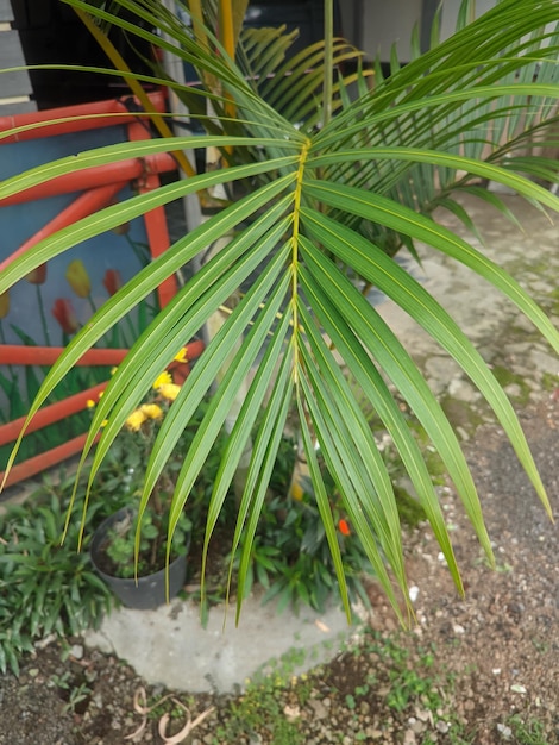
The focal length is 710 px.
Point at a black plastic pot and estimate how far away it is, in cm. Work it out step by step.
Pixel: (144, 584)
Edge pixels: (93, 536), (169, 599)
Apparent size = √((169 - 93)² + (599 - 536)²) = 99 px
Real size ≈ 21.1 cm
Depth = focal length · real size / apparent size = 710 · 21.1 / 99 = 151.3 cm
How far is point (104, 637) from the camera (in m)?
1.52
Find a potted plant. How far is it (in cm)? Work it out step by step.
Pixel: (149, 534)
Edge pixels: (139, 606), (163, 373)
Apparent size = √((163 - 139)² + (606 - 373)²) = 234 px
Real size ≈ 50.8 cm
Depth = focal length · real size / apparent size = 710 · 50.8 / 234 = 154.1 cm
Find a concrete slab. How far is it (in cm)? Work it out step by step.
Pixel: (218, 645)
Edge pixels: (89, 645), (356, 628)
Apparent size = √((356 - 89)² + (645 - 628)²) = 268 px
Real size ≈ 56.5 cm
Depth = focal length · real size / apparent size = 710 · 56.5 / 268 = 149.7 cm
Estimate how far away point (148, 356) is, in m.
0.79
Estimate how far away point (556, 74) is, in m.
1.10
